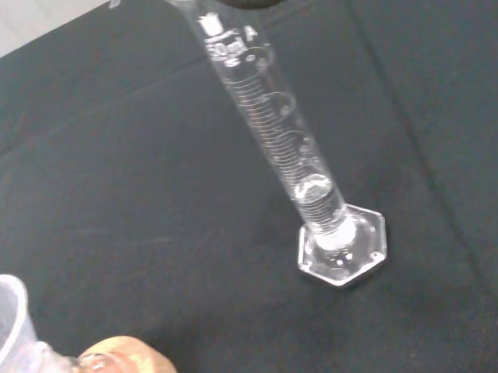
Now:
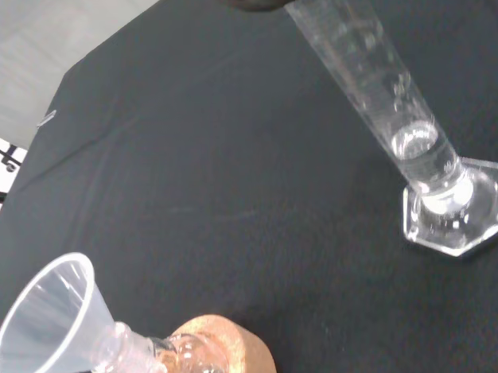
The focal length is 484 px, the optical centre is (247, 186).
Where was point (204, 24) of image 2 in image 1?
[123, 51]
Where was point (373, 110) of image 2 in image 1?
[282, 163]
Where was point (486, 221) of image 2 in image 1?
[363, 258]
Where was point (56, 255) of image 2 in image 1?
out of view
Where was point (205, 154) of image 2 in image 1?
[119, 179]
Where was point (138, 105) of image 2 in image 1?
[47, 122]
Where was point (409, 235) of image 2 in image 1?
[302, 266]
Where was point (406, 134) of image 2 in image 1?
[306, 183]
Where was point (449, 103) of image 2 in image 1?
[340, 156]
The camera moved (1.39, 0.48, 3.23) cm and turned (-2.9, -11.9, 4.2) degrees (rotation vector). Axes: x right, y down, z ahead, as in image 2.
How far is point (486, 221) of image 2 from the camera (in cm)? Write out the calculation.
Match in image 1: (363, 258)
Lens distortion: small
Corrected for the turn = (363, 258) rotated by (2.9, 11.9, -4.2) degrees = (480, 224)
Shift in x = 480 - 486 = -6 px, too small to triangulate
Depth by eye ~ 24.4 cm
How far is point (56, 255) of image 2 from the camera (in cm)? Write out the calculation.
Match in image 1: out of view, so can't triangulate
Depth by eye ~ 53.1 cm
